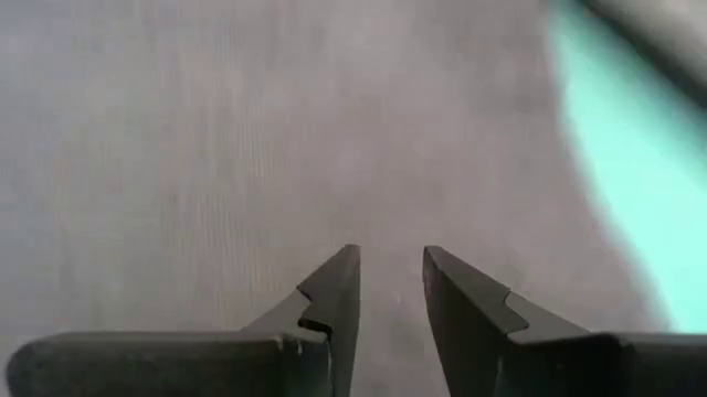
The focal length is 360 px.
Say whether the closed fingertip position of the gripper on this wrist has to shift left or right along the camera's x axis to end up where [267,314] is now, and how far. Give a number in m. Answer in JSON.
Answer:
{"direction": "left", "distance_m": 0.026}

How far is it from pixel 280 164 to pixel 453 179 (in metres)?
0.085

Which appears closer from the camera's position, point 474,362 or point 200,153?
point 474,362

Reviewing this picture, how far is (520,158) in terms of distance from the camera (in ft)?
0.626

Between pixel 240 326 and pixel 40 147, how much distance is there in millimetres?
115

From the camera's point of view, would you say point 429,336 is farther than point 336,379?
Yes

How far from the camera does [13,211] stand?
141 mm

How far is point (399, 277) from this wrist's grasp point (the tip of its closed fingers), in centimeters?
4.8

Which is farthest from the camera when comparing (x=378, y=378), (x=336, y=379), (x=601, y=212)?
(x=601, y=212)

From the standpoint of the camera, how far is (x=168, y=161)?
157 mm

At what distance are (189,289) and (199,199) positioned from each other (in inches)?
1.51

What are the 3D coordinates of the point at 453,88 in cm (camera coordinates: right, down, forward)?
(5.7, -6.3, 20.2)

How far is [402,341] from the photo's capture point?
14.3cm

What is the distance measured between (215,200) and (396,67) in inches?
4.79

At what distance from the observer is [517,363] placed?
0.176 ft

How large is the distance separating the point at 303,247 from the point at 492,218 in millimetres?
92

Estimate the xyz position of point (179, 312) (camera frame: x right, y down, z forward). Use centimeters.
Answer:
(-6.6, 4.3, 13.5)

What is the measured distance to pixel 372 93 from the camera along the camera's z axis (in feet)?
0.628

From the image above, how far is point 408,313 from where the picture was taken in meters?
0.148

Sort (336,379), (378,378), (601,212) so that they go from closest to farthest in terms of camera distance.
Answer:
1. (336,379)
2. (378,378)
3. (601,212)

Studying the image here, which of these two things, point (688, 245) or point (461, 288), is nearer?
point (461, 288)

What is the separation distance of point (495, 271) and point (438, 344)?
0.084m

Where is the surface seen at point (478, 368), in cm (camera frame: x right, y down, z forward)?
(2.4, 3.2, 6.7)

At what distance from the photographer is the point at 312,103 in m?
0.182

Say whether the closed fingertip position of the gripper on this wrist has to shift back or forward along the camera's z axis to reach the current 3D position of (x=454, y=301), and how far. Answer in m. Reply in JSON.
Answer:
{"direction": "back", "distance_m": 0.032}

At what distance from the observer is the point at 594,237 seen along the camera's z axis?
179 millimetres

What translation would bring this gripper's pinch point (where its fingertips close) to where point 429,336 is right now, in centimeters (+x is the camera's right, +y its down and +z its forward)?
(2.0, 3.7, 3.6)
